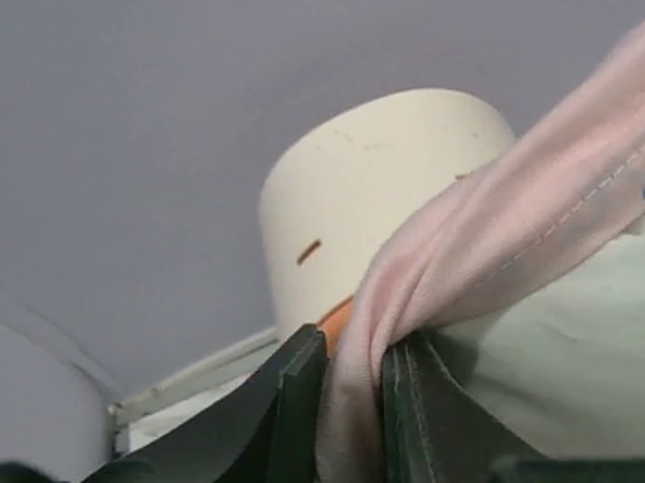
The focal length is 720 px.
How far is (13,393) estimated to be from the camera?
0.66 metres

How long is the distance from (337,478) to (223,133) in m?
0.47

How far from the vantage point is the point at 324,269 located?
44.4cm

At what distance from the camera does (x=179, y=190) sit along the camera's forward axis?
23.96 inches

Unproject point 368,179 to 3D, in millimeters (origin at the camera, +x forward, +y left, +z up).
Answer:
(466, -30, 40)

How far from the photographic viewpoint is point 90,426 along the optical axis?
0.74 m

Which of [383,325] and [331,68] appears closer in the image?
[383,325]

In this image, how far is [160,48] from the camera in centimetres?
51.8

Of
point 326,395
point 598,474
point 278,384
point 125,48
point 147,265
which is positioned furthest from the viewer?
point 147,265

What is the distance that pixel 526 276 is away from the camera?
15.1cm

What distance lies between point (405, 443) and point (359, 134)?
0.42 meters

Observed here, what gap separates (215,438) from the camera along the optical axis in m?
0.09

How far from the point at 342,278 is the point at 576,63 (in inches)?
12.18

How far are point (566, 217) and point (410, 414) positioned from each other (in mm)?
75

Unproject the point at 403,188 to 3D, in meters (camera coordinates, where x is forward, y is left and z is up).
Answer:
(0.449, -0.051, 0.033)

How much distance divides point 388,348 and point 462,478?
0.06 meters

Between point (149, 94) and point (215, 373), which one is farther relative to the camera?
point (215, 373)

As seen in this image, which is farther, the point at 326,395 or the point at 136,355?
the point at 136,355

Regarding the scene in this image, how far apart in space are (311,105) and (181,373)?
34.5 cm

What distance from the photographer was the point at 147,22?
1.653ft

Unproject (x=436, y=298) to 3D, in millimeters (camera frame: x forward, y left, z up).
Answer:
(140, -22, -11)

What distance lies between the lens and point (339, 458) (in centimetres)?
13.1

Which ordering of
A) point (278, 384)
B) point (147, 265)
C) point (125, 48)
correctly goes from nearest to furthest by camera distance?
point (278, 384) < point (125, 48) < point (147, 265)
